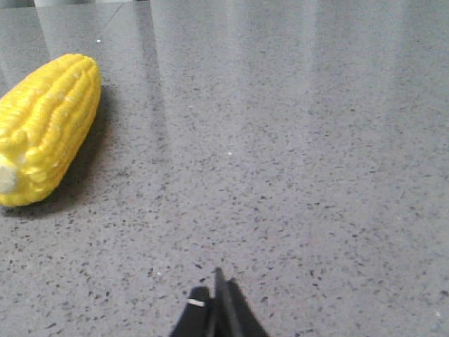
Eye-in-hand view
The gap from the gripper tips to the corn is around 14.6 centimetres.
